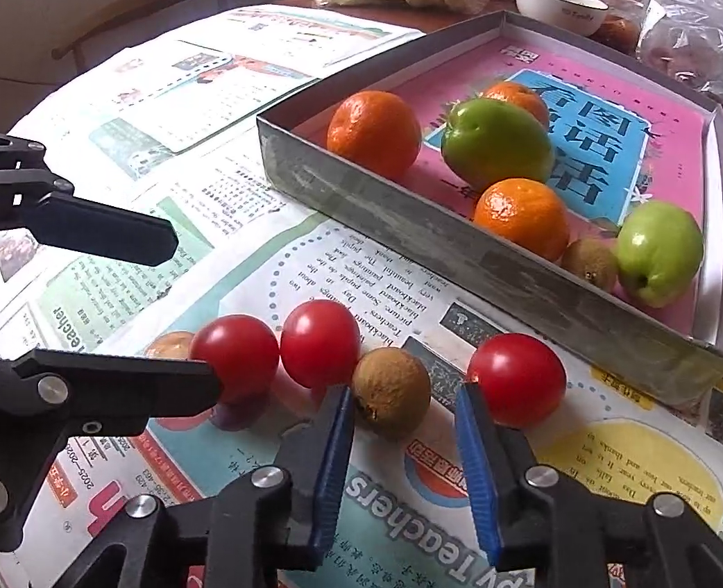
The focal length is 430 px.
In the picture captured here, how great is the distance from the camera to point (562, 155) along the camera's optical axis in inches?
8.58

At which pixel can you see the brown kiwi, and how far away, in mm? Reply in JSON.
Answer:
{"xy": [391, 382], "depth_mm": 123}

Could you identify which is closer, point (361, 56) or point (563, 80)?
point (563, 80)

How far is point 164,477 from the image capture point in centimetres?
12.2

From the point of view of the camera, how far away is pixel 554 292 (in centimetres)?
13.4

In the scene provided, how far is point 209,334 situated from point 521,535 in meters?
0.106

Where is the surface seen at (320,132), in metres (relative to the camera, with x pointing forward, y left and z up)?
(0.224, 0.024, 0.089)

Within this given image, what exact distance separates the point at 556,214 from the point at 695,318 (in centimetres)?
9.0

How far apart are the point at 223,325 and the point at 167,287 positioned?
0.057 meters

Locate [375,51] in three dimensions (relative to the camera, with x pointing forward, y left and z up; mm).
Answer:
(333, -7, 213)

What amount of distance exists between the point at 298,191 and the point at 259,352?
96 millimetres

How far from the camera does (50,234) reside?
0.112 m

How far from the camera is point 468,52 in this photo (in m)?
0.310

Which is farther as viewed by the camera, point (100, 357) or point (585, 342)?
point (585, 342)

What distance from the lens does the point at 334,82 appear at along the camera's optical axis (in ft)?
0.707

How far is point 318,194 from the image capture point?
190mm

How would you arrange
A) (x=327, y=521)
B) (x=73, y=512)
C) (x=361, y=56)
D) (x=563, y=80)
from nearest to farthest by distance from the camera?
1. (x=327, y=521)
2. (x=73, y=512)
3. (x=563, y=80)
4. (x=361, y=56)

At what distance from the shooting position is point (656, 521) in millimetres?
57
